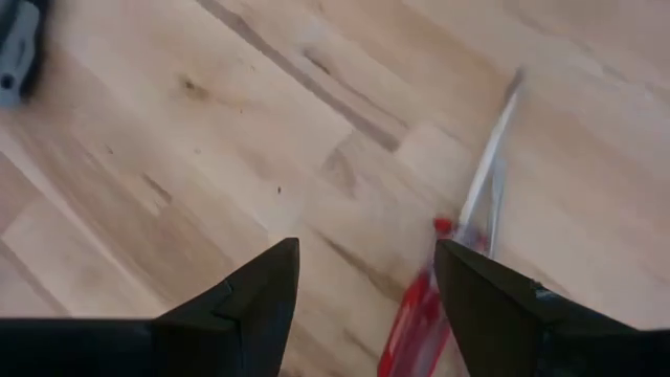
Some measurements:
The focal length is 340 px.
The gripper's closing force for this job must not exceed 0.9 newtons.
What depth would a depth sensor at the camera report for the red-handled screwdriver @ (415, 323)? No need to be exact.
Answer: 201 millimeters
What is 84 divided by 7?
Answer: 84 divided by 7 is 12.
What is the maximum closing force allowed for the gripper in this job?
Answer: The maximum closing force allowed is 0.9 newtons.
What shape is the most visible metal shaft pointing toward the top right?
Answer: Long, thin and straight
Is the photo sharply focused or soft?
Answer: Soft and slightly blurry
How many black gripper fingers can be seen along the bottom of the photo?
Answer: There are two black gripper fingers.
